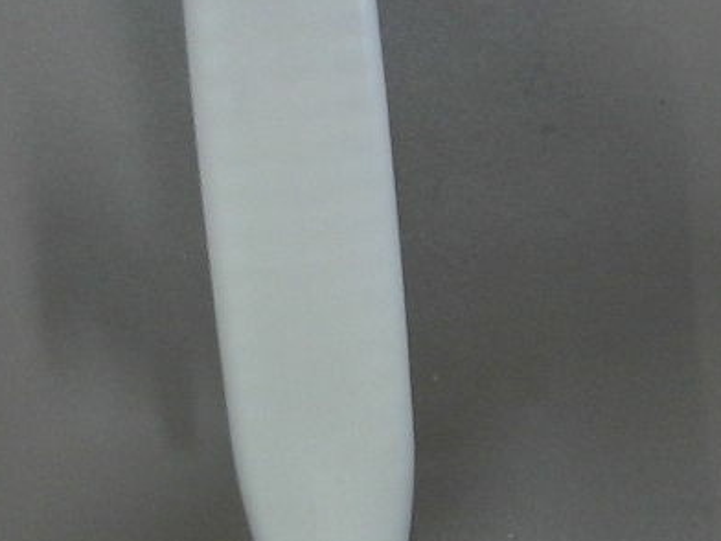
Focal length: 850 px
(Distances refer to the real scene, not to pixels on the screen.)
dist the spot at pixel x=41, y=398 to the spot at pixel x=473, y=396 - 12 centimetres
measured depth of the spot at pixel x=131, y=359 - 23 centimetres
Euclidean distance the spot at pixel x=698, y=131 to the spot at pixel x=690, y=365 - 6 centimetres
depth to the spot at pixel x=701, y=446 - 23 centimetres
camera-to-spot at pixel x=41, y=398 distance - 23 centimetres
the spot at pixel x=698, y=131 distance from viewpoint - 23 centimetres
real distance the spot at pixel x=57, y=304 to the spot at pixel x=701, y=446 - 18 centimetres
